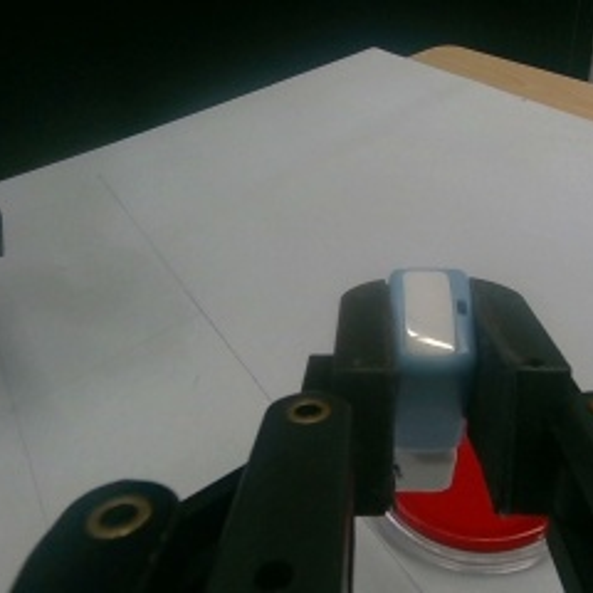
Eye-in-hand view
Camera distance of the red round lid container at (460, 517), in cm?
Approximately 17.0 cm
